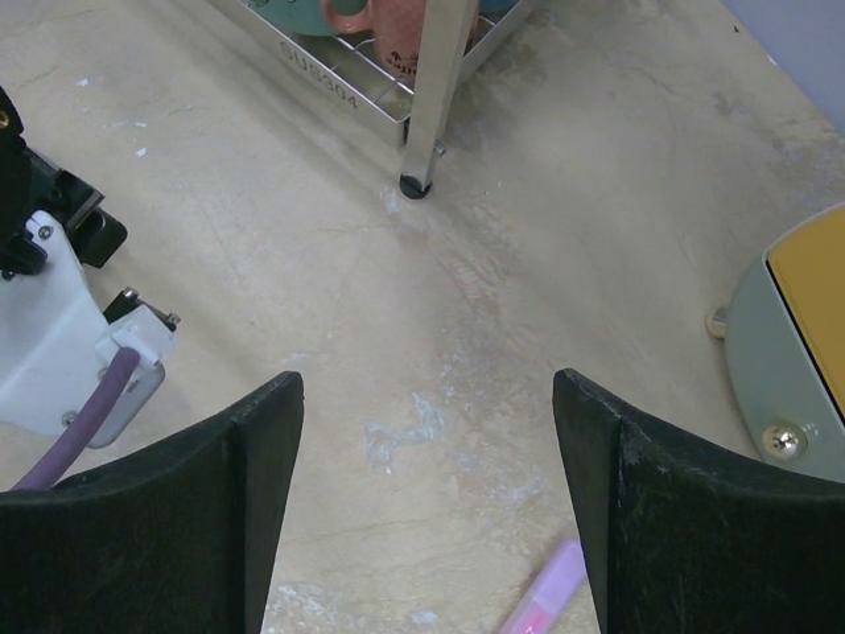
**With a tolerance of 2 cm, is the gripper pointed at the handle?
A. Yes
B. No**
B.

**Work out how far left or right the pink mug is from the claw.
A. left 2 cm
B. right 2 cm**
A.

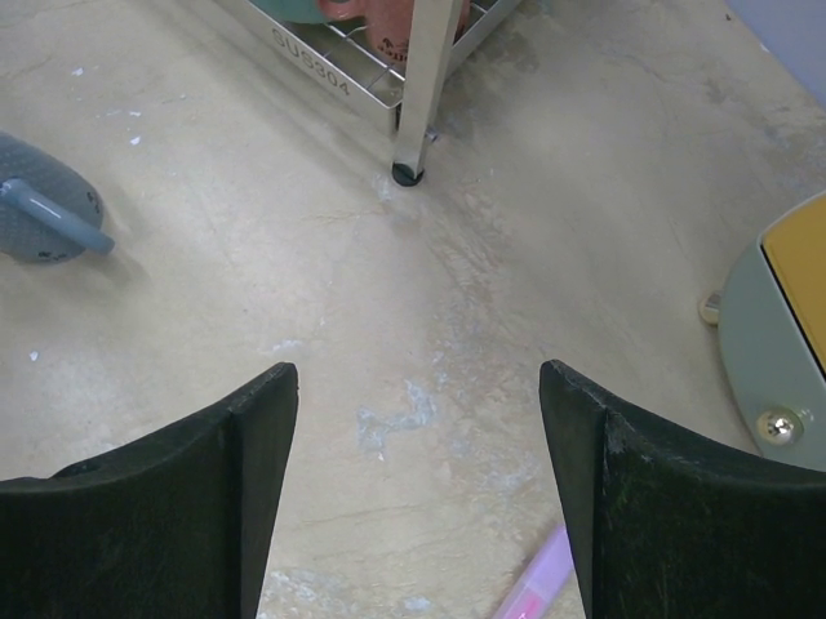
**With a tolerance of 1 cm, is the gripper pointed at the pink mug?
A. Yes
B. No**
B.

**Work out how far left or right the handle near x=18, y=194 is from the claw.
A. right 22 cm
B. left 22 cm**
B.

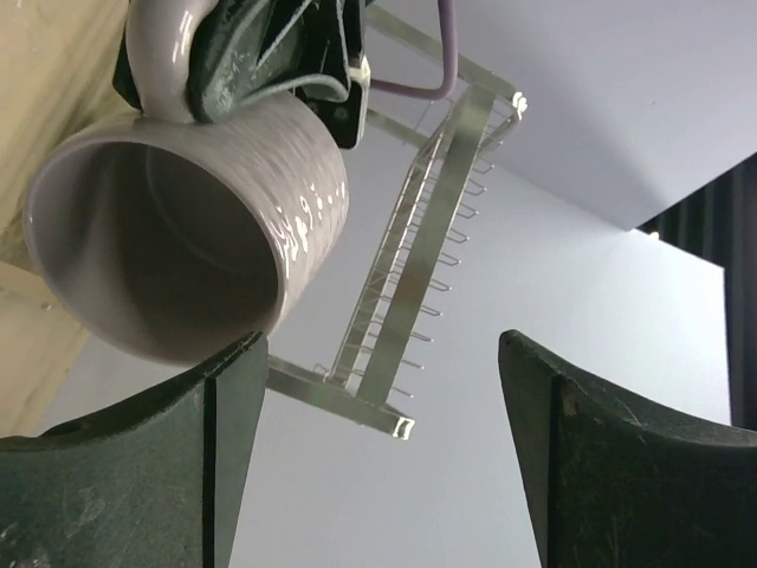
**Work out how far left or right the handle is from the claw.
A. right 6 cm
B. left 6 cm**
B.

